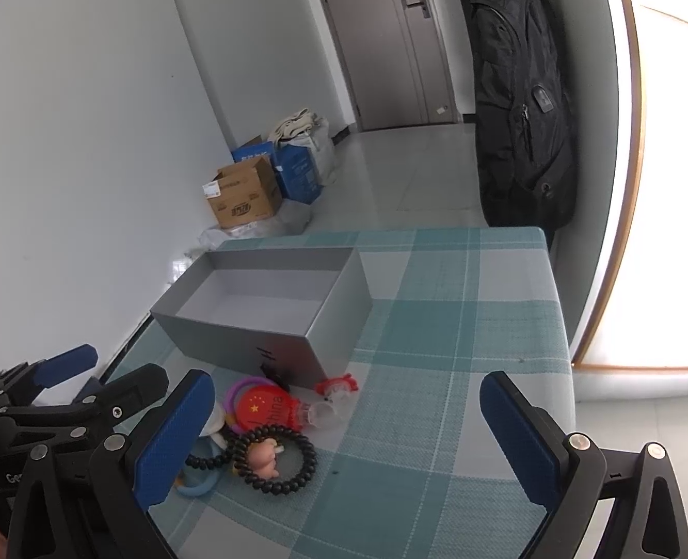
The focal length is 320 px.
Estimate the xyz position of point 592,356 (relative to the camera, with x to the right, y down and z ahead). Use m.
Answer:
(0.425, 0.133, 0.410)

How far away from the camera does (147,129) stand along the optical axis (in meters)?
0.94

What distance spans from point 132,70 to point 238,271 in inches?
45.11

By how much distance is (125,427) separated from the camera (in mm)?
227

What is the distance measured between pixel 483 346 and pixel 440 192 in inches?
48.53

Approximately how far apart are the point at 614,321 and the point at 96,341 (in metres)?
1.37

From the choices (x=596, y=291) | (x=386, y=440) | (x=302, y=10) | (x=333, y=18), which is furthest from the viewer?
(x=333, y=18)

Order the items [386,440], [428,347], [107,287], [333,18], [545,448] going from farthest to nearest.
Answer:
[333,18]
[107,287]
[428,347]
[386,440]
[545,448]

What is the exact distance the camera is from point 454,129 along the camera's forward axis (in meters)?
2.04

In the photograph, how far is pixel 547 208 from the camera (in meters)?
0.40

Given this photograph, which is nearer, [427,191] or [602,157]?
[602,157]

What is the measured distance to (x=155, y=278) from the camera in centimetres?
106.7

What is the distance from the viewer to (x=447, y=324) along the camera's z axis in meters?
0.24

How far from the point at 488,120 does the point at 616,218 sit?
23.3cm

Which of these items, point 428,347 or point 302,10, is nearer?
point 428,347

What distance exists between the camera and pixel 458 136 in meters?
1.91

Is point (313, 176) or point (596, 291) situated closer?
point (596, 291)

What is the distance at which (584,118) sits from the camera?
0.29 m

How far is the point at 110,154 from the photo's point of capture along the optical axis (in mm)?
829

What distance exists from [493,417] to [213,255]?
314 mm

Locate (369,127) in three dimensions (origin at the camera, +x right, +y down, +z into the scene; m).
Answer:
(0.209, -1.276, 2.459)

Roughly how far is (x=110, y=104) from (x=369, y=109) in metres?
2.04

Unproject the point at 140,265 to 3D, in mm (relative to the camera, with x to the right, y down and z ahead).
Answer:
(-753, -54, 1006)
